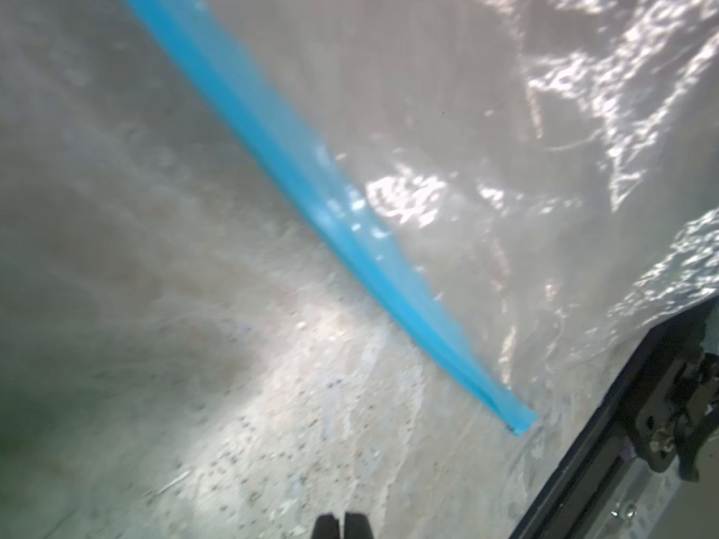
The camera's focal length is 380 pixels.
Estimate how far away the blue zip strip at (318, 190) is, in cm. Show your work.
True size ≈ 1.8 cm
Opposite edges: (297, 209), (341, 172)
Apparent size = √((341 − 297)² + (209 − 172)²) = 57 px
Depth = focal length × true size / apparent size = 380 × 1.8 / 57 = 12.0 cm
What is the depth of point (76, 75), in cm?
9.4
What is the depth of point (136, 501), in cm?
12.1
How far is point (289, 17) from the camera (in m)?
0.109
